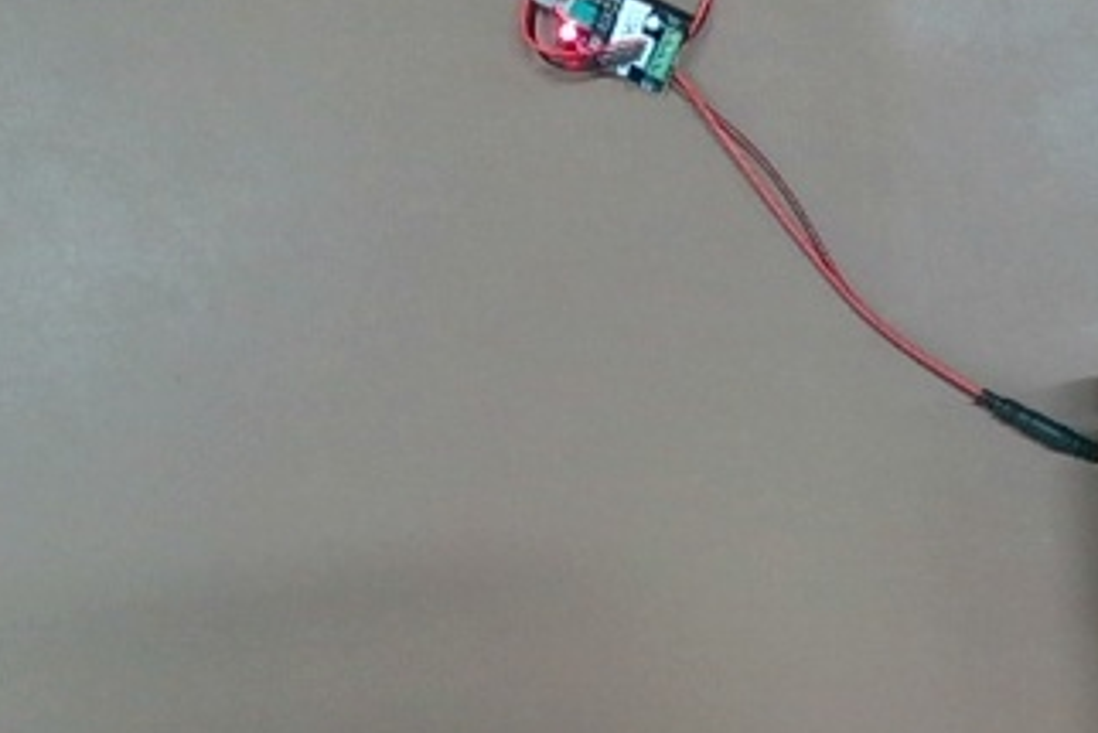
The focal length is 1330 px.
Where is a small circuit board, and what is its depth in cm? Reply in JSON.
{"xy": [639, 39], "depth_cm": 54.8}
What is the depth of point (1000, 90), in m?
0.555
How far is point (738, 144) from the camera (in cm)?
56.2
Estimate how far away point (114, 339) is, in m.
0.586
